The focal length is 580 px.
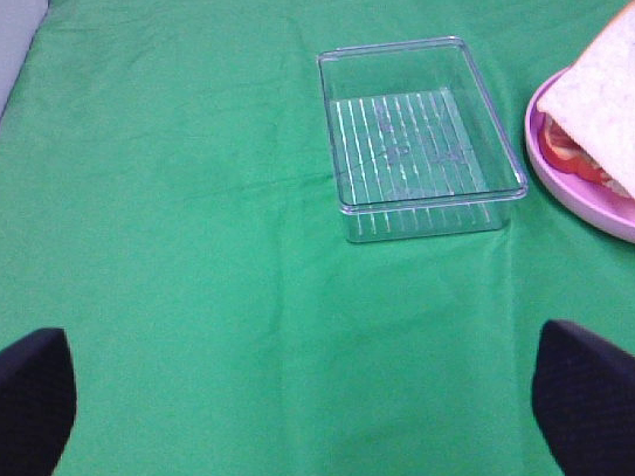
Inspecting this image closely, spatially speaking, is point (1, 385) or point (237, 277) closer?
point (1, 385)

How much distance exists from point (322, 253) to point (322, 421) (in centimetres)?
12.6

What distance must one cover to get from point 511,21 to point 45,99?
483 millimetres

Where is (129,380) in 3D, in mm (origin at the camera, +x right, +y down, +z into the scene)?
(-125, 94, 385)

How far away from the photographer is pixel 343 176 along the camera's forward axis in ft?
1.596

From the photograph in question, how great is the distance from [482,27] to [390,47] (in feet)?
0.472

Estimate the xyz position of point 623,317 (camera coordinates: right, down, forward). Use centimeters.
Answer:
(20.4, 5.3, 39.6)

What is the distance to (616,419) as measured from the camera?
0.317 feet

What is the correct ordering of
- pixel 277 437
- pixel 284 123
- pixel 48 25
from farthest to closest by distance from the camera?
pixel 48 25, pixel 284 123, pixel 277 437

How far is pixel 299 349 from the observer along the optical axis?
1.291ft

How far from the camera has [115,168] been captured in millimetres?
502

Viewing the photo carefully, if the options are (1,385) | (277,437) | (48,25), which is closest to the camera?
(1,385)

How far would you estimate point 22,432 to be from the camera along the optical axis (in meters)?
0.101

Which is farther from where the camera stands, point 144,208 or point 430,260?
point 144,208

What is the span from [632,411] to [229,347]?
326mm

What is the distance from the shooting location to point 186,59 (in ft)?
1.948

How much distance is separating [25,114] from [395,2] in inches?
15.97

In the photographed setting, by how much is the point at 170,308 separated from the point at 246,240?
7.8 centimetres

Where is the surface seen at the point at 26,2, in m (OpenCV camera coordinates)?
(-0.316, -0.256, 0.615)

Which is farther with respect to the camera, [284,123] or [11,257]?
[284,123]

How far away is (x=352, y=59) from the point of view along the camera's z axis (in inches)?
20.39

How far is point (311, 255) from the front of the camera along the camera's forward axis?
43.8cm

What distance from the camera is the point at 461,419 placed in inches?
14.23
